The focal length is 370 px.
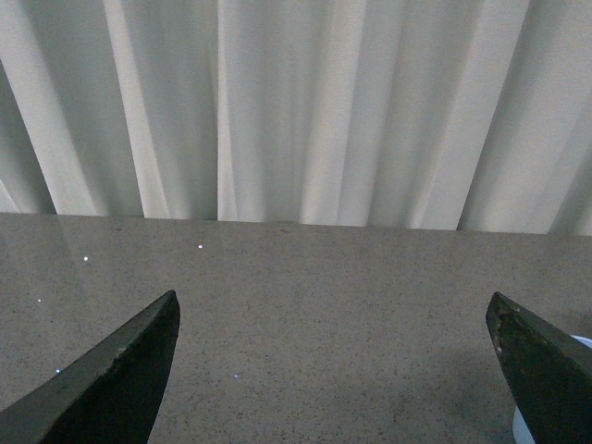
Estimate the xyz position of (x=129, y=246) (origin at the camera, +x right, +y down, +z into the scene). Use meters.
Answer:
(-0.270, 0.031, 0.596)

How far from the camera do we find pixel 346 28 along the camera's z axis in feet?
1.589

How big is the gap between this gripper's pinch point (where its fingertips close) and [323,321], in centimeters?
37.5

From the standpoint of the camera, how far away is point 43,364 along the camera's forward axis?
397 millimetres

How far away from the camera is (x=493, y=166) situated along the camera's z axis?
2.014 feet

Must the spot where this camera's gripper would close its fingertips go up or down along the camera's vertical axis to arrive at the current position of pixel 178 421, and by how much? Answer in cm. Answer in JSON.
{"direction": "down", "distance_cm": 16.3}

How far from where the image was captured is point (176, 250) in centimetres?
58.9

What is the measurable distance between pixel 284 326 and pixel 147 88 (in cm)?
38.8

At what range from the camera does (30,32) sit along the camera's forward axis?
497mm

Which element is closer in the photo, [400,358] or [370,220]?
[400,358]

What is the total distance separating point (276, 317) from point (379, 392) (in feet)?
0.501

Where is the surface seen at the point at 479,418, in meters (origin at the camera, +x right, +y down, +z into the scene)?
(0.180, 0.187, 0.358)

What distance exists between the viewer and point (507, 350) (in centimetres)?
9.0

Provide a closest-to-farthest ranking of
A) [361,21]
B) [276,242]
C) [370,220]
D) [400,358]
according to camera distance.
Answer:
[400,358], [361,21], [276,242], [370,220]

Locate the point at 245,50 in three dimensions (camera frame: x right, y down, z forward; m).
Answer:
(-0.069, -0.245, 0.508)

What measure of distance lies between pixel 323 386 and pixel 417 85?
442 millimetres

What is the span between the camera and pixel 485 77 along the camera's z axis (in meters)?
0.518

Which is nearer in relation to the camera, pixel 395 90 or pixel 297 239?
pixel 395 90

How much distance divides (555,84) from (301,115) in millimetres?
367

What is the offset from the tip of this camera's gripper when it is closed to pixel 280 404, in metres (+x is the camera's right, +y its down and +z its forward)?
(-0.024, 0.155, 0.264)

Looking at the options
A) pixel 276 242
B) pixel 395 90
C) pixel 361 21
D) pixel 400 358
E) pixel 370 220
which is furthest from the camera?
pixel 370 220

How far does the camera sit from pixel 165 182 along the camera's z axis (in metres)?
0.618

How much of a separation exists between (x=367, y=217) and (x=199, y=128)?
0.329 metres

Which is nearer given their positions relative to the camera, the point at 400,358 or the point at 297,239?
the point at 400,358

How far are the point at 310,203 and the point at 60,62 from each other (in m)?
0.433

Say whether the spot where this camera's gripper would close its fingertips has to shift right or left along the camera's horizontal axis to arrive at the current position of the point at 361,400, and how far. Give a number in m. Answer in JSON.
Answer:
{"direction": "right", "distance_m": 0.058}

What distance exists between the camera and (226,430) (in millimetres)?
342
